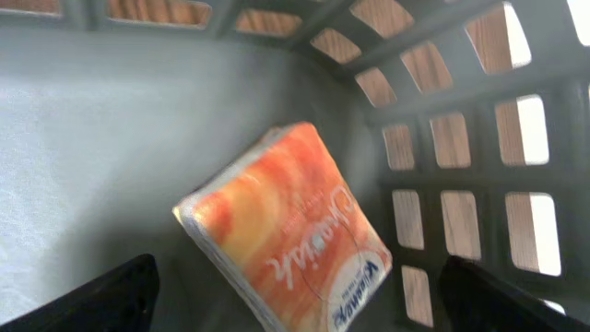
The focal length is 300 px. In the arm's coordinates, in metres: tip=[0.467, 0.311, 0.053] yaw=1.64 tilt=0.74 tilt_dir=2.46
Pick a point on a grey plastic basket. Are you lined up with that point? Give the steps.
Grey plastic basket: pixel (138, 101)
Where the gripper would land if it went straight down: (288, 269)
Offset right in the picture ~ -0.044 m
Offset up in the picture ~ 0.055 m
Picture right, in the arm's axes = (cos(yaw), sin(yaw)) = (cos(1.64), sin(1.64)) = (-0.069, 0.998)
Picture up, in the arm's axes = (-sin(yaw), cos(yaw)) = (-0.998, -0.069)
Move = offset right * picture right + offset up * picture up = -0.044 * (-0.069, 0.998) + 0.055 * (-0.998, -0.069) = (-0.052, -0.048) m
Target = tip + move = (0.467, 0.311) + (-0.052, -0.048) = (0.415, 0.263) m
Length of the move = sqrt((-0.052)**2 + (-0.048)**2) = 0.071 m
Lined up (within 0.02 m)? 0.071 >= 0.02, so no
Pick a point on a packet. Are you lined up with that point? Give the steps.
Packet: pixel (273, 219)
Where the gripper would land if it went straight down: (288, 269)
Offset right in the picture ~ -0.005 m
Offset up in the picture ~ 0.016 m
Picture right, in the arm's axes = (cos(yaw), sin(yaw)) = (cos(1.64), sin(1.64)) = (-0.069, 0.998)
Picture up, in the arm's axes = (-sin(yaw), cos(yaw)) = (-0.998, -0.069)
Move = offset right * picture right + offset up * picture up = -0.005 * (-0.069, 0.998) + 0.016 * (-0.998, -0.069) = (-0.016, -0.006) m
Target = tip + move = (0.467, 0.311) + (-0.016, -0.006) = (0.451, 0.305) m
Length of the move = sqrt((-0.016)**2 + (-0.006)**2) = 0.017 m
Lined up (within 0.02 m)? 0.017 < 0.02, so yes
